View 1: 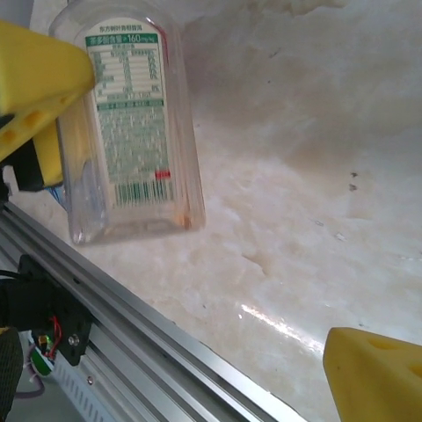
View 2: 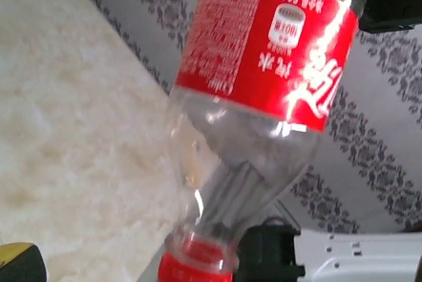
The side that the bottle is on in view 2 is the right.
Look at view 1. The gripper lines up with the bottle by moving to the left.
